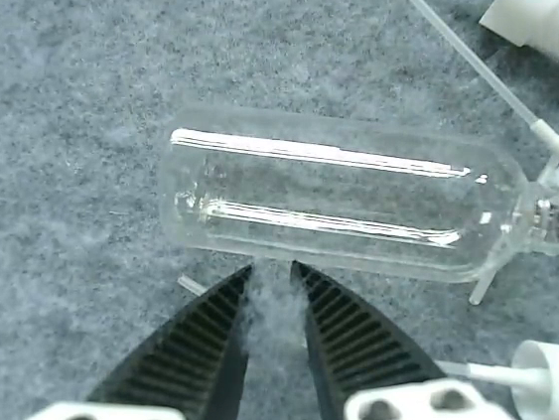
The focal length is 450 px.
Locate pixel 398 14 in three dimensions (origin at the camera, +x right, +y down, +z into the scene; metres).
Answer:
(0.042, -0.069, 0.158)

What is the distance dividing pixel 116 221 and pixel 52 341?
1.69 inches

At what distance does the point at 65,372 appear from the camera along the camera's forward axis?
5.70 inches

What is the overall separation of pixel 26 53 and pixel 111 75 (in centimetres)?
3.4

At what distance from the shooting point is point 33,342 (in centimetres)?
14.7

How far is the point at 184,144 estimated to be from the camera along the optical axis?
152mm

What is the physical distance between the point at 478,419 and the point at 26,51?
0.181 m

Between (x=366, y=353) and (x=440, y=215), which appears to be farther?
(x=440, y=215)

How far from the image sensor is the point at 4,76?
0.540ft

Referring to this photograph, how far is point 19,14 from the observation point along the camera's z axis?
0.169 m

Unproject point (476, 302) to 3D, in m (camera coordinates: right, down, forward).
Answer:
(0.062, 0.029, 0.140)

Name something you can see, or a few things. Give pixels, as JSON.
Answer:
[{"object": "clear plastic bottle", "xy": [338, 210]}]

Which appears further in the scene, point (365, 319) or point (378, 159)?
point (378, 159)

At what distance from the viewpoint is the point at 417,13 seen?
15.7 centimetres

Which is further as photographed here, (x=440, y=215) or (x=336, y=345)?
(x=440, y=215)

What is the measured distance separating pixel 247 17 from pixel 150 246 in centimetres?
8.8

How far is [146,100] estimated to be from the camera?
0.159 m

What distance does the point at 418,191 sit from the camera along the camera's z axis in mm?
144
